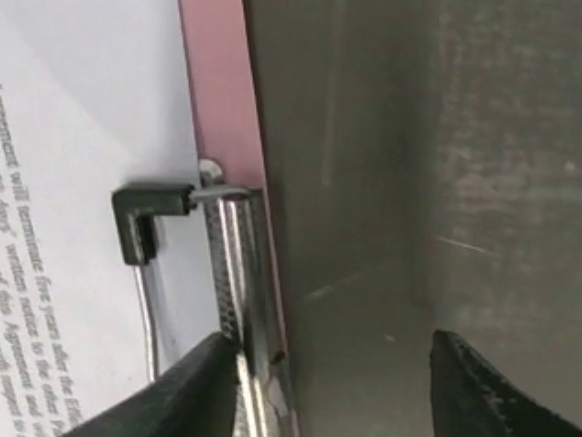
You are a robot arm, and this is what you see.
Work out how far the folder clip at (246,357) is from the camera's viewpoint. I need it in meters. Approximately 0.152 m.
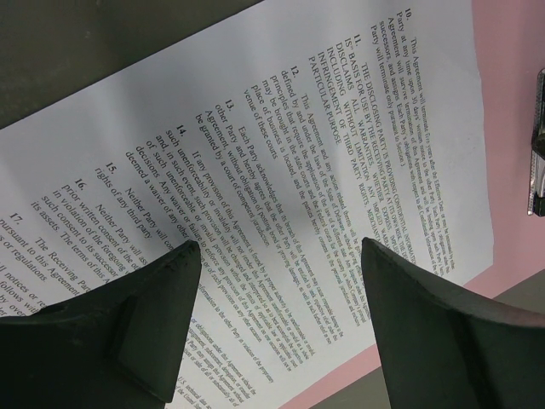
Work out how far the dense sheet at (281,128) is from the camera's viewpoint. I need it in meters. Approximately 0.145 m.
